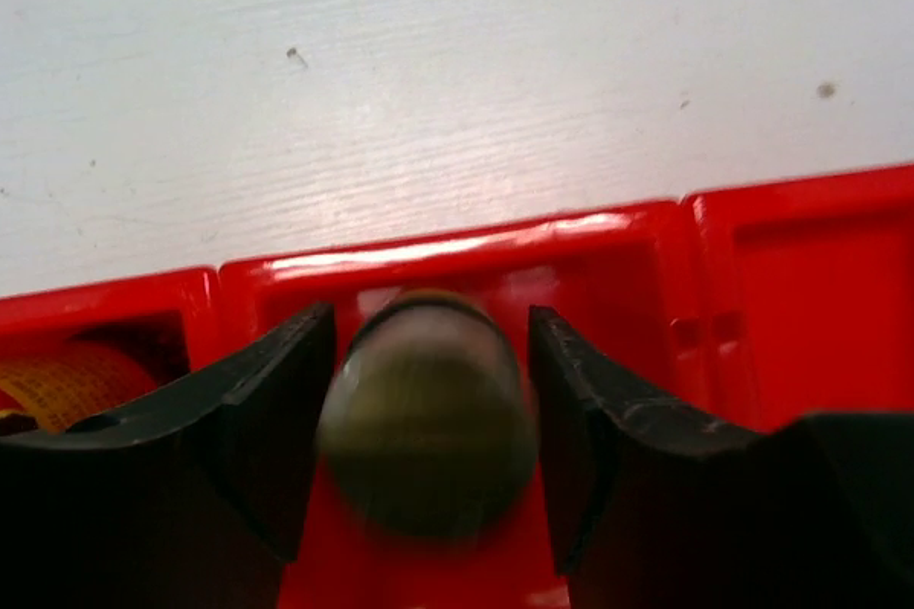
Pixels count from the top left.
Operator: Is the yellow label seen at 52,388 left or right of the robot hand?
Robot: left
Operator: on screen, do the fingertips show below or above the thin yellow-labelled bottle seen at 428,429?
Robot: above
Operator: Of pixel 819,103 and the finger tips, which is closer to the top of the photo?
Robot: pixel 819,103
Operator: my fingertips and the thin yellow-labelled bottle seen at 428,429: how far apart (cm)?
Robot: 6.3
